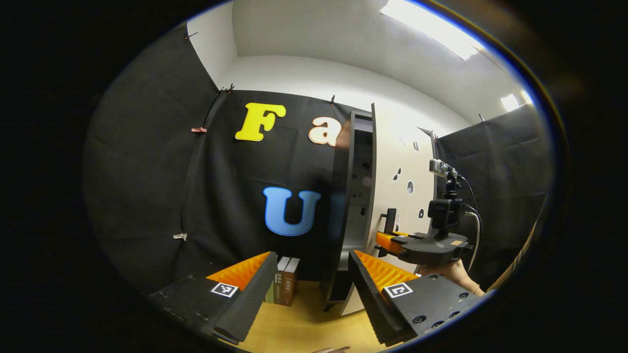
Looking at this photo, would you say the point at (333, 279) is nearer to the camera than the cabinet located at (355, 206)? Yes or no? yes
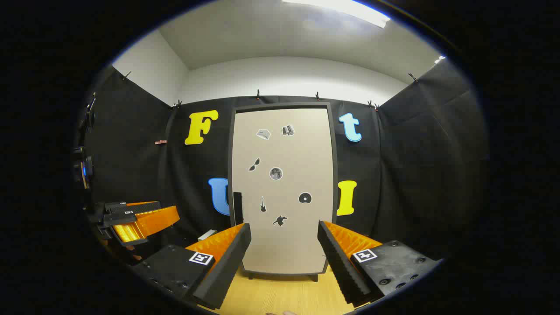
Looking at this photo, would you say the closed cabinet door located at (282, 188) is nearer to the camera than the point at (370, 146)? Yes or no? yes
